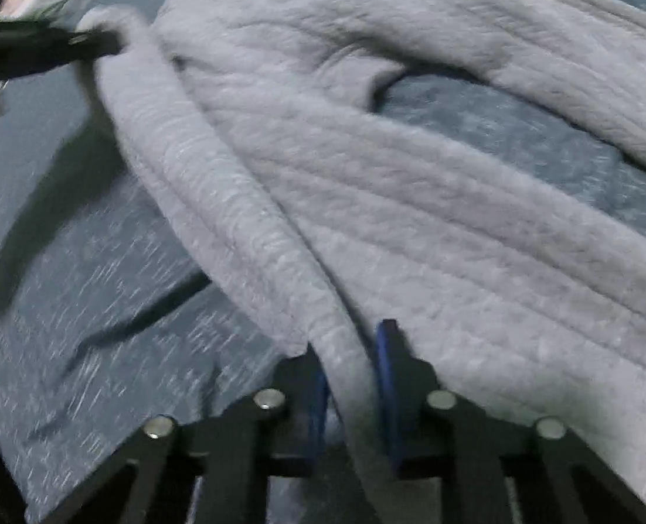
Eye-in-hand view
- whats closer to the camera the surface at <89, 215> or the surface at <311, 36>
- the surface at <311, 36>
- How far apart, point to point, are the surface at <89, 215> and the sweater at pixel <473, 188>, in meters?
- around 0.251m
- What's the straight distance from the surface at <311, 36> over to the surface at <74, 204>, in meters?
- around 0.220m
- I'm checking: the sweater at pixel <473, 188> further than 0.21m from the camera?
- no
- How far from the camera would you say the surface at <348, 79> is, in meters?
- around 0.180m
